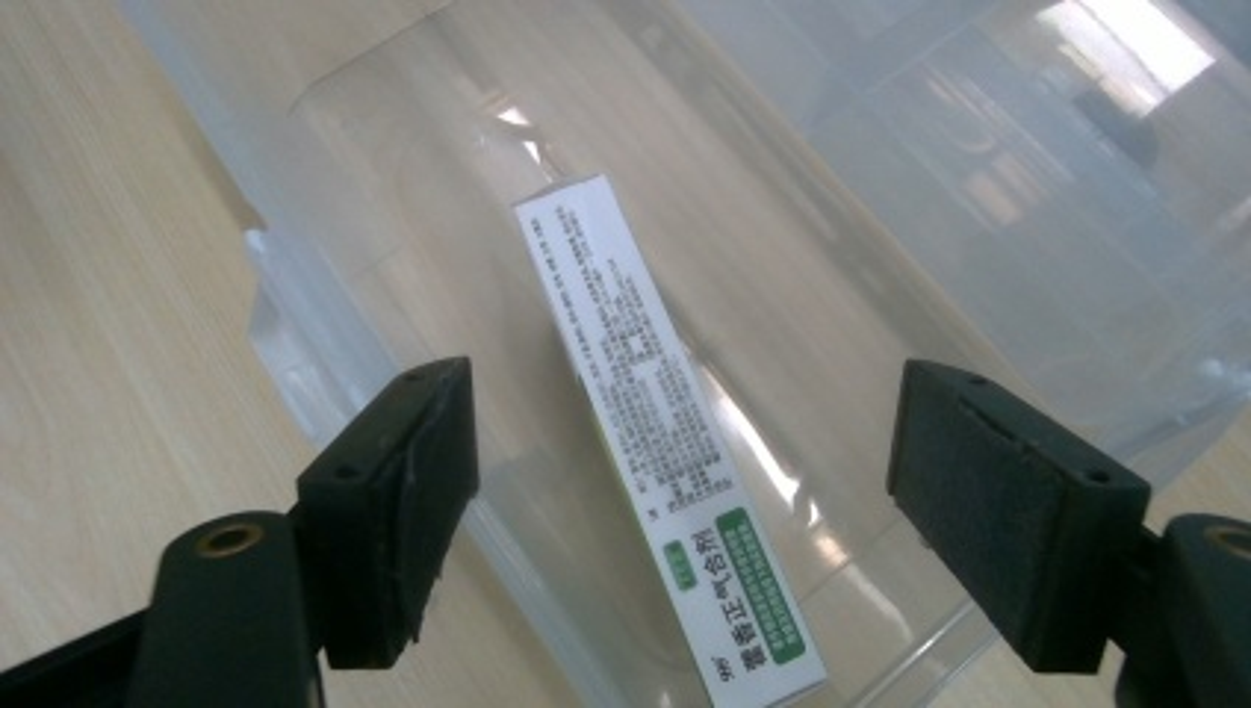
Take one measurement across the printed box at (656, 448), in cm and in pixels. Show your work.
Physical size ~ 2.6 cm
Edge pixels: (617, 466), (715, 423)
Size in pixels = sqrt((715 - 617)**2 + (466 - 423)**2) = 107 px
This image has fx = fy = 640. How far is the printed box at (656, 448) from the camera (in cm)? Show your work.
Distance from the camera = focal length * physical size / size in pixels = 640 * 2.6 / 107 = 15.6 cm
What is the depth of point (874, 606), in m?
0.243
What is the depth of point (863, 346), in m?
0.267
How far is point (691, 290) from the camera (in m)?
0.272
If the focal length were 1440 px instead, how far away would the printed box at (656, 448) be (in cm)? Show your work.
Distance from the camera = focal length * physical size / size in pixels = 1440 * 2.6 / 107 = 35.0 cm
